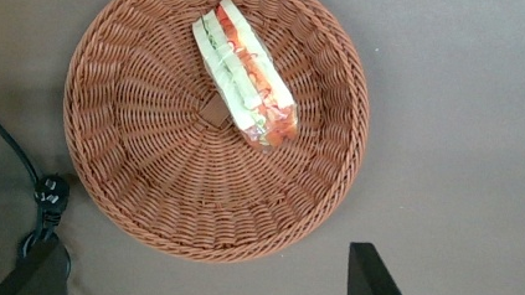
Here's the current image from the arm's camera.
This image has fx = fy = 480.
If the robot picked up the round reddish-brown basket at (130, 164), would it need to carry it left or right to reach the sandwich?
right
For reaching the round reddish-brown basket at (130, 164), does the sandwich go up or down in the picture?
down
Does a forward move of 20 centimeters leave the gripper's fingertips short of the sandwich? Write 1 for yes and 0 for no.
1
